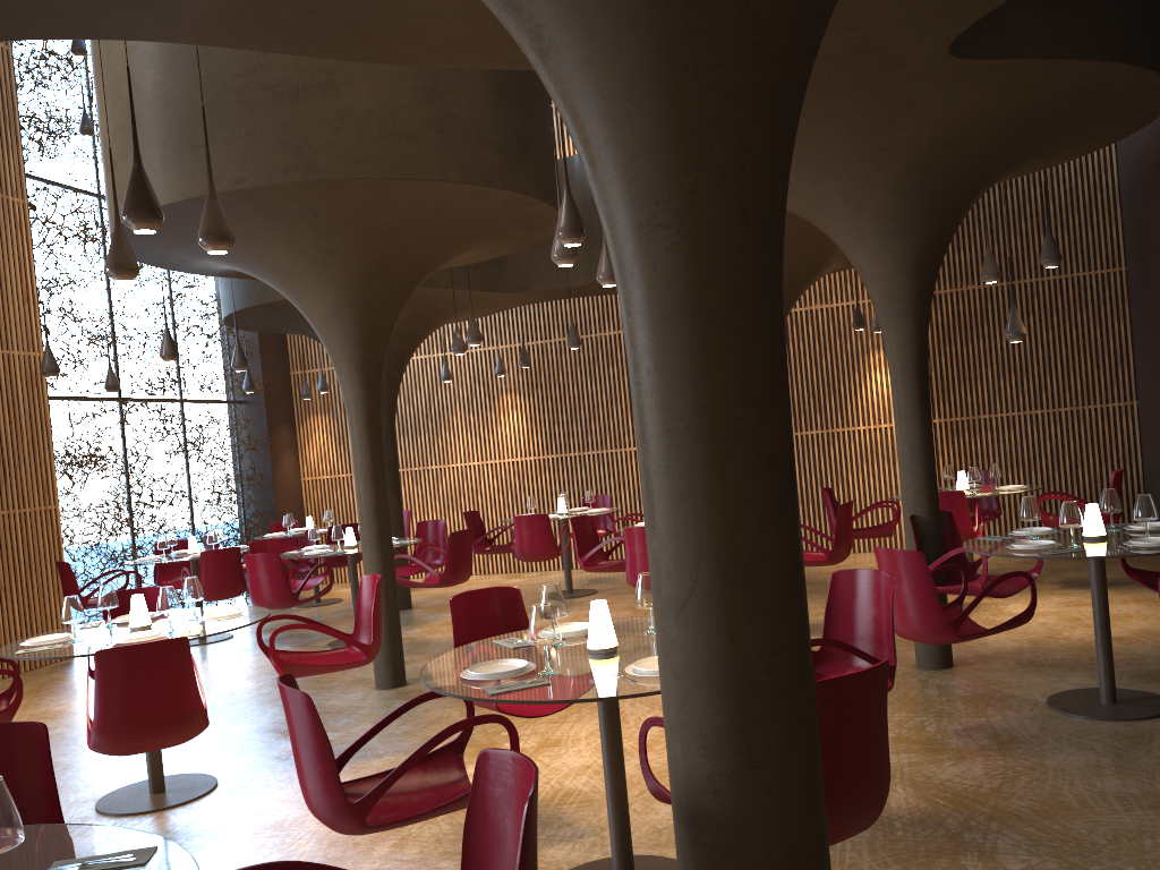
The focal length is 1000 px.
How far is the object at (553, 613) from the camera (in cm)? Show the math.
Edge pixels: (548, 583), (559, 643)
Real size ≈ 29.7 cm
Size in pixels = √((559 - 548)² + (643 - 583)²) = 61 px
Distance from the camera = focal length × real size / size in pixels = 1000 × 29.7 / 61 = 486.9 cm
